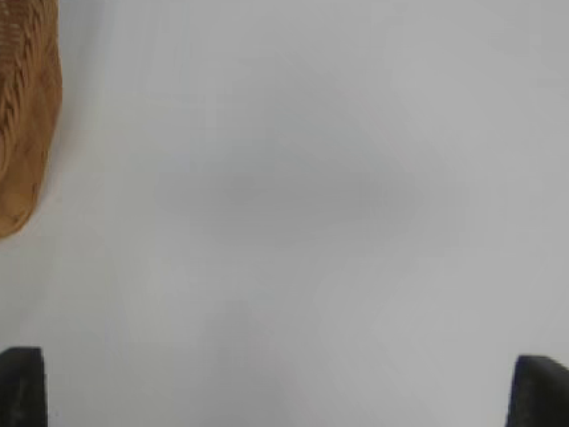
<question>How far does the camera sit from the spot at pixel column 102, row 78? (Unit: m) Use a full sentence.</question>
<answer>From where the picture was taken, the spot at pixel column 102, row 78 is about 0.497 meters away.</answer>
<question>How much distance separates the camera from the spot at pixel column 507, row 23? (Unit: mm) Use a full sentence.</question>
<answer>The spot at pixel column 507, row 23 appears at a camera distance of 515 millimeters.</answer>
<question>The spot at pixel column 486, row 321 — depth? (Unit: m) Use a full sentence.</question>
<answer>From the lens, the spot at pixel column 486, row 321 is about 0.380 meters away.</answer>
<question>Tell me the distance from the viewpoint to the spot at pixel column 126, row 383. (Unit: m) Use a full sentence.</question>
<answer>The distance from the camera to the spot at pixel column 126, row 383 is 0.369 meters.</answer>
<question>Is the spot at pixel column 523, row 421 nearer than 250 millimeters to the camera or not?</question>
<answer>yes</answer>
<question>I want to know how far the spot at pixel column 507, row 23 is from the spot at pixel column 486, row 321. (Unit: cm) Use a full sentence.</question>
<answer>The straight-line distance between the spot at pixel column 507, row 23 and the spot at pixel column 486, row 321 is 25.3 centimeters.</answer>
